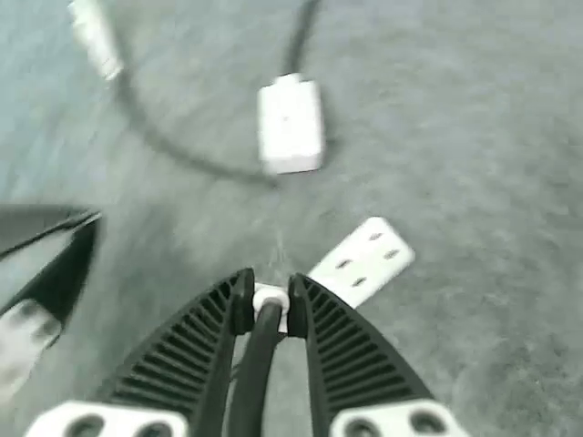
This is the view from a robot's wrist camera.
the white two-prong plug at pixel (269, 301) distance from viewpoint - 12 centimeters
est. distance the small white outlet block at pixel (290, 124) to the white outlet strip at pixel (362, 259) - 9 centimeters
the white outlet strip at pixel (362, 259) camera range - 23 centimeters
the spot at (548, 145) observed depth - 23 centimeters
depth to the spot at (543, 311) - 22 centimeters
